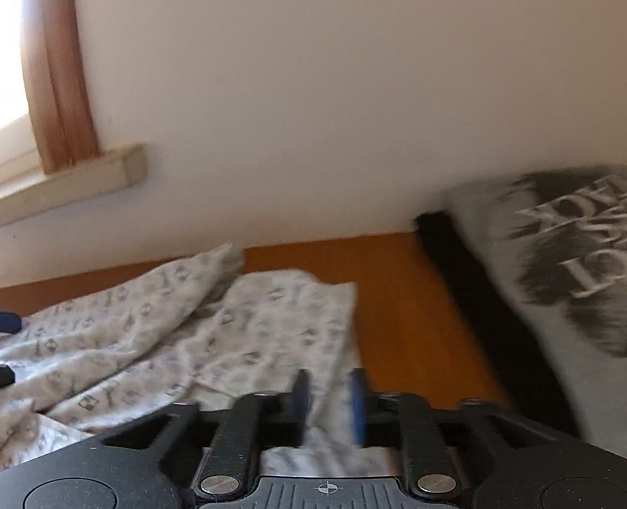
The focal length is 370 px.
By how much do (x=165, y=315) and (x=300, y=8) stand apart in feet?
0.774

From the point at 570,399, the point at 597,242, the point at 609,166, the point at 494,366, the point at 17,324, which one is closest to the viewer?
the point at 570,399

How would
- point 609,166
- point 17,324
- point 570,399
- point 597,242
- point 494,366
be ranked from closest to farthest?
point 570,399 → point 494,366 → point 597,242 → point 17,324 → point 609,166

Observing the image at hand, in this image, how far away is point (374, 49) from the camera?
0.249m

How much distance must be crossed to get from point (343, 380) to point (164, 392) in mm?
99

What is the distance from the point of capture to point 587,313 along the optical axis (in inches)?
6.25

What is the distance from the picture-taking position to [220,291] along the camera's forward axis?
237 mm

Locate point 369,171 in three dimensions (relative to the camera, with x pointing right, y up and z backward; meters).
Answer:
(0.046, 0.069, -0.297)

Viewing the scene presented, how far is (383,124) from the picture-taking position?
0.913 ft

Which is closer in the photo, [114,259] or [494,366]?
[494,366]

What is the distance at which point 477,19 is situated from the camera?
233 mm

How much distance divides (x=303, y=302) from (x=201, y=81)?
0.188 m

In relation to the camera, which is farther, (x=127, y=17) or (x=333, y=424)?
(x=127, y=17)

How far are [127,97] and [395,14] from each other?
21.9 centimetres

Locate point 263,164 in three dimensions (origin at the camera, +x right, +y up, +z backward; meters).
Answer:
(-0.040, 0.074, -0.291)

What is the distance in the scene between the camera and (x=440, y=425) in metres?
0.074

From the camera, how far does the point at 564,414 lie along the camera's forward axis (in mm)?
118

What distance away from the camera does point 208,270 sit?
0.237 m

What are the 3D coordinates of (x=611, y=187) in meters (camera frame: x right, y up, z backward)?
(0.261, 0.068, -0.242)

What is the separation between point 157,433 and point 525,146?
0.342 metres

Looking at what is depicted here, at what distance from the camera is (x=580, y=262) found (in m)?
0.192

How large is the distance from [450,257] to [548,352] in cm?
11.1
